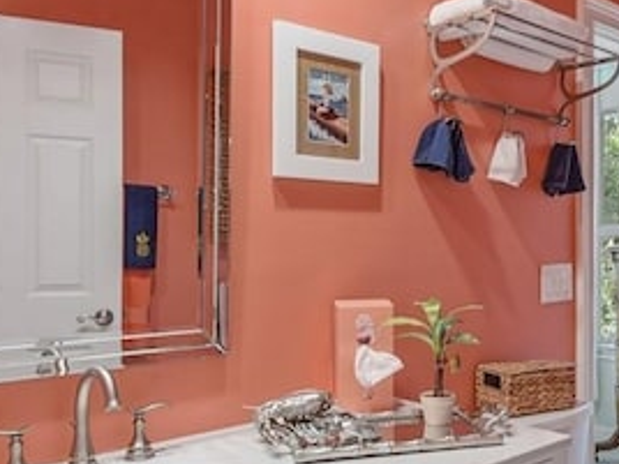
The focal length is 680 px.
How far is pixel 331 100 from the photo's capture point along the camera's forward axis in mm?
1669

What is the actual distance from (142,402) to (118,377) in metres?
0.07

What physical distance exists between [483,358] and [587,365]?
1.76 ft

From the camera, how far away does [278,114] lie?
1598mm

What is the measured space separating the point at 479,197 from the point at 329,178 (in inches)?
22.4

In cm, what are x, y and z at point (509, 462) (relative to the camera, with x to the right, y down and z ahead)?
(40, 46, 129)

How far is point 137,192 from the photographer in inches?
57.2

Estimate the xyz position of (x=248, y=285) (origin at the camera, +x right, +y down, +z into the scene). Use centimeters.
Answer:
(-13, 12, 156)

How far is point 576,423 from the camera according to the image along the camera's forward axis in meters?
1.94

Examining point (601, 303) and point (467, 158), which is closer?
point (467, 158)

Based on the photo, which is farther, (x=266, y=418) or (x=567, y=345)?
(x=567, y=345)

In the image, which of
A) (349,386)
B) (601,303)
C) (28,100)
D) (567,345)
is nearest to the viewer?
(28,100)

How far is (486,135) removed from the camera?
2.01m

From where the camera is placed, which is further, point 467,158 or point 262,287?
point 467,158

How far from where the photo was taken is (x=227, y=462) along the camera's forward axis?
1.32 metres

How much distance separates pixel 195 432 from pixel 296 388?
256 mm

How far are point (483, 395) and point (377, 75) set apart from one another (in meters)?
0.95

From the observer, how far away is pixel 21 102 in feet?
4.40

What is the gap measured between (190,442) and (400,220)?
764mm

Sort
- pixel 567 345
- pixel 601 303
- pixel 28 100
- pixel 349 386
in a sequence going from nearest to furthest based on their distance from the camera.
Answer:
1. pixel 28 100
2. pixel 349 386
3. pixel 567 345
4. pixel 601 303

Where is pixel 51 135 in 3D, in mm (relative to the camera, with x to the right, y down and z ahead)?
(-460, -175, 1370)

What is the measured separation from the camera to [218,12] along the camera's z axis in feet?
5.01

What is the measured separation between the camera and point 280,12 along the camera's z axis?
162 cm
